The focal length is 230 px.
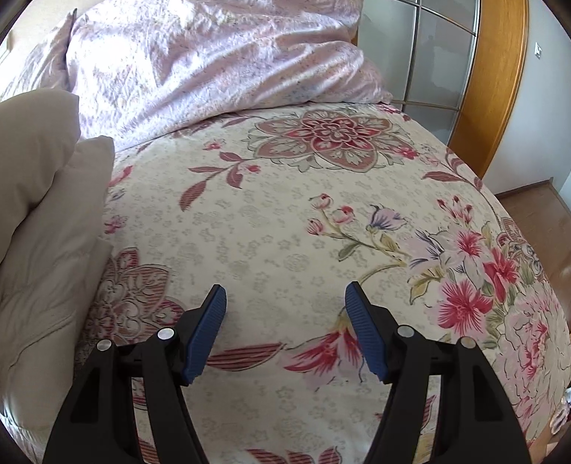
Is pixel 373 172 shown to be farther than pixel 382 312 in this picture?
Yes

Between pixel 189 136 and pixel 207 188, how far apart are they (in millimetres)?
125

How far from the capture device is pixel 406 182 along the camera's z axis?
0.193 metres

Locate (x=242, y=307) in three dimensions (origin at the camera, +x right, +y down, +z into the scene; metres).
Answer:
(-0.025, 0.044, 0.126)

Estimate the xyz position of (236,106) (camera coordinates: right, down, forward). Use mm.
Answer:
(-67, -172, 276)

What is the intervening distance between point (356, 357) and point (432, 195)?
0.162 m

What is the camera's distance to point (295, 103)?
300 mm

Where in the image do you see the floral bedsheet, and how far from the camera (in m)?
(287, 218), 0.168 m

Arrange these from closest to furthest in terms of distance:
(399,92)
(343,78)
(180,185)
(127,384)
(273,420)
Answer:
(127,384)
(273,420)
(180,185)
(343,78)
(399,92)

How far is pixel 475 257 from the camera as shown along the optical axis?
13.8 centimetres

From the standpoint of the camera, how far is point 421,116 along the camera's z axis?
901 millimetres

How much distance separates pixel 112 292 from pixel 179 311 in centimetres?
6.4

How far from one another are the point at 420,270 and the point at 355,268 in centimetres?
4.8

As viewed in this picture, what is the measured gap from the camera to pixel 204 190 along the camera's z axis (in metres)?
0.191

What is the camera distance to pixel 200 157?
229 mm

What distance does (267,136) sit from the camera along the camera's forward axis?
0.813ft

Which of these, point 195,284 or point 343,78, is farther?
point 343,78

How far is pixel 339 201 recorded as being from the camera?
178mm
